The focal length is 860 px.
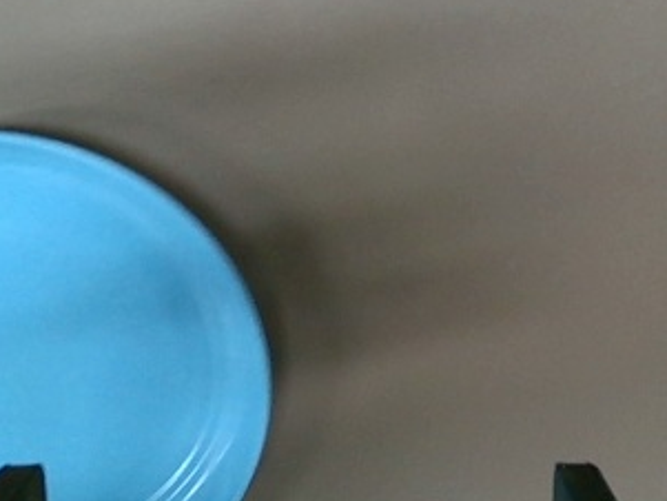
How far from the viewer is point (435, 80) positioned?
0.317 metres

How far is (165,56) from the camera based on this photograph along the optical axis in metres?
0.304

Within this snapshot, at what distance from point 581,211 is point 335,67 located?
115 millimetres

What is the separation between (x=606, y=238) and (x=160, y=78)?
7.32 inches

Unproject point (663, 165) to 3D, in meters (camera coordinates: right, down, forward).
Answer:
(0.132, -0.034, 0.338)

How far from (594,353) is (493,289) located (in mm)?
55

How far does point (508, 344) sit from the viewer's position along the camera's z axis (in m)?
0.357

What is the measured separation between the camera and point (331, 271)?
338 millimetres

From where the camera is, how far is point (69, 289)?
1.064 feet

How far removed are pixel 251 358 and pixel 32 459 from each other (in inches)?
3.91

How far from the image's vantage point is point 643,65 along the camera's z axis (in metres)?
0.323

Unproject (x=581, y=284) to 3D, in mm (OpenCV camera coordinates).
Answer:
(101, 14, 352)

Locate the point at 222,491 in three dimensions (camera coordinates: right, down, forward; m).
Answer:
(-0.042, 0.091, 0.341)

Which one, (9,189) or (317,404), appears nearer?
(9,189)

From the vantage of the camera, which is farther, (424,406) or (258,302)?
(424,406)

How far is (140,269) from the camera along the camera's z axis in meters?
0.324

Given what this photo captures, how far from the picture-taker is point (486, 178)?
1.089 feet

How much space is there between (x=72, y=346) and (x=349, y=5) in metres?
0.165

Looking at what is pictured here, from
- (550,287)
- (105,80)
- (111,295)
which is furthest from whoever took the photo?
(550,287)

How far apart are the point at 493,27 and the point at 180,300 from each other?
0.155 metres

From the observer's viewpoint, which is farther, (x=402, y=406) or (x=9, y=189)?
(x=402, y=406)

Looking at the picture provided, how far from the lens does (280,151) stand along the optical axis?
12.59 inches

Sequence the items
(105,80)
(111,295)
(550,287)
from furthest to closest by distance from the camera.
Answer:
1. (550,287)
2. (111,295)
3. (105,80)
